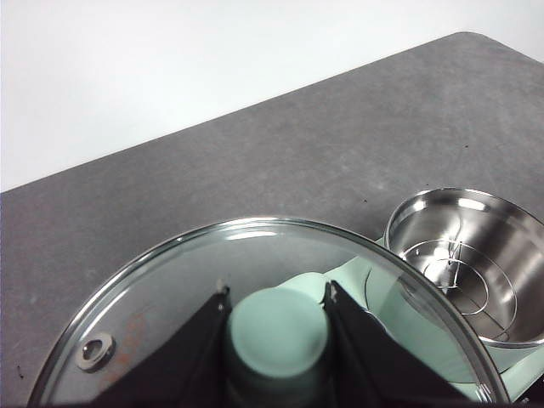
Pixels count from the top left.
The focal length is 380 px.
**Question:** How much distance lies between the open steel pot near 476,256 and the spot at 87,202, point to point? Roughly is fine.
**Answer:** 0.50 m

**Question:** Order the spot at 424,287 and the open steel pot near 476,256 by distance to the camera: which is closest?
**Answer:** The spot at 424,287

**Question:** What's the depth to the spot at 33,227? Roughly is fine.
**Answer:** 0.52 m

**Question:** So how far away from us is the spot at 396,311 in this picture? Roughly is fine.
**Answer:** 0.17 m

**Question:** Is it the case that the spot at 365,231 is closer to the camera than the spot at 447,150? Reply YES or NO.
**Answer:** YES

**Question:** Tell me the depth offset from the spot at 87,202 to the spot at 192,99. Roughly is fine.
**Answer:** 0.09 m

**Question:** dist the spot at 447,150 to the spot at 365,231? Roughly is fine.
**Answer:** 0.23 m

